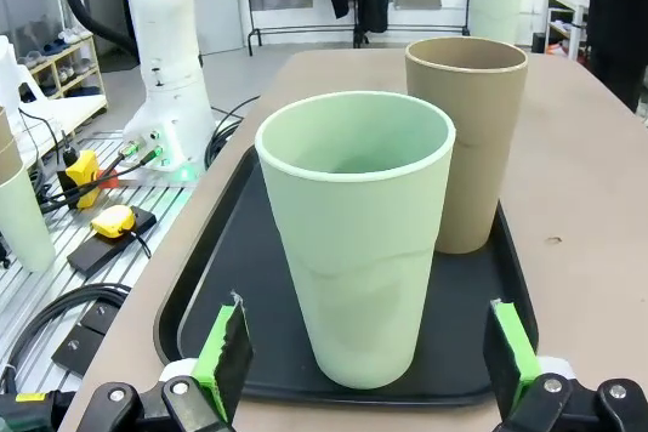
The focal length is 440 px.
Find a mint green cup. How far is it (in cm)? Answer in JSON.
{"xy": [352, 291], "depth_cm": 19.4}
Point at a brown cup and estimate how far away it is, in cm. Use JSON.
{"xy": [471, 77], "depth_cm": 25.6}
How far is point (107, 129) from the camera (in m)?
2.580
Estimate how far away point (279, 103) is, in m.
0.635
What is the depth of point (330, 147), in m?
0.233
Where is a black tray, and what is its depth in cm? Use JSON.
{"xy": [237, 256], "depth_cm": 36.1}
